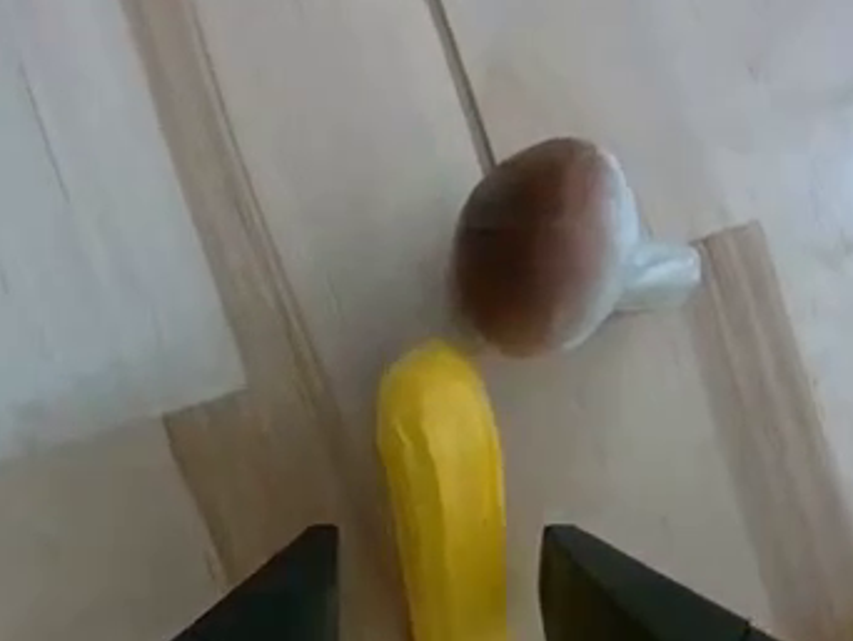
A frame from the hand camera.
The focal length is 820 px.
Figure out the three-component gripper-frame offset to the yellow fruit at [432, 412]. (Unit: cm) Go 0 centimetres to the left, 2 centimetres up and 1 centimetre forward.
